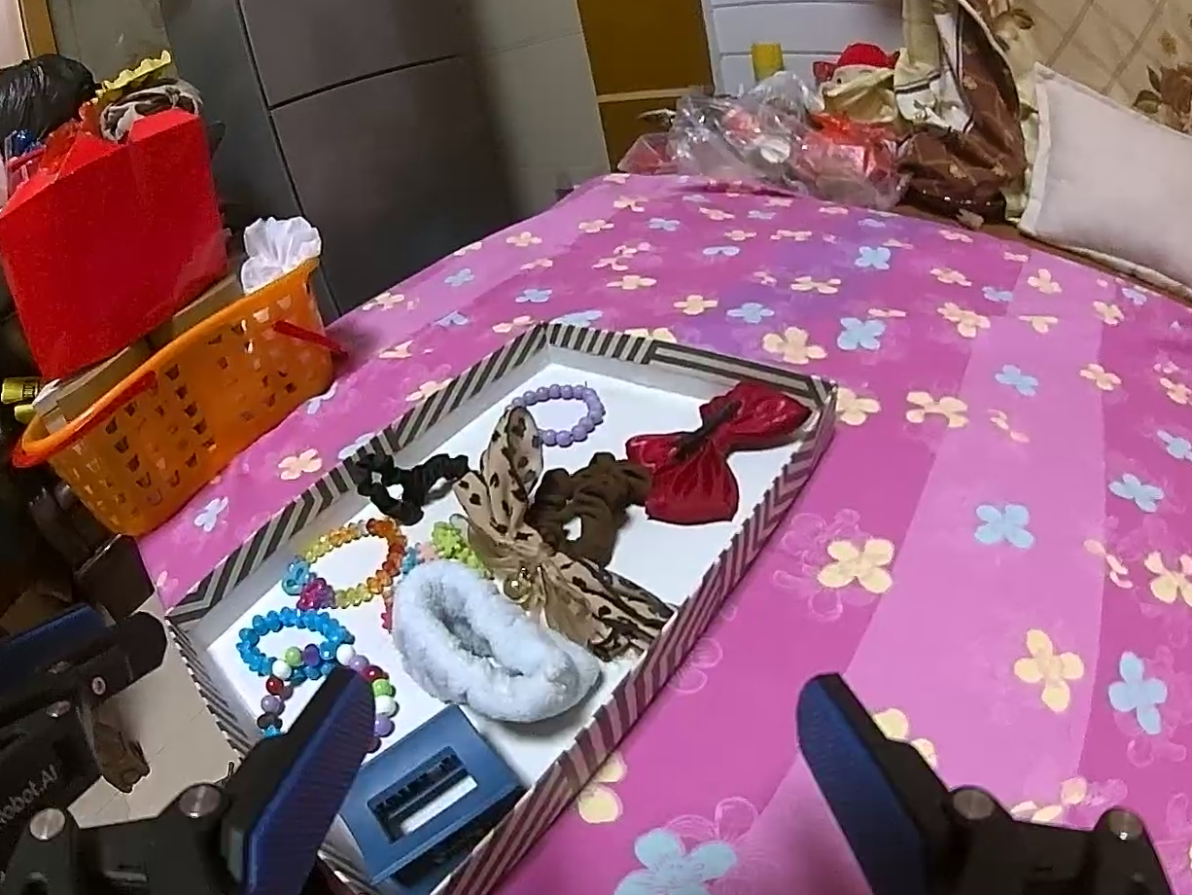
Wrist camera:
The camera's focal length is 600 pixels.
If this picture were rotated 90 degrees clockwise, which of the fluffy white scrunchie or the blue clip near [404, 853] would be further left?
The blue clip.
To tow the blue clip toward the nearer side edge of the picture, do you pull it left?
Yes.
Suppose the image is rotated 180 degrees. Which of the blue clip or the fluffy white scrunchie would end up nearer the top edge?
The blue clip.
In the picture, is moving to the blue clip from the centre a move away from or towards the left edge?
Towards.
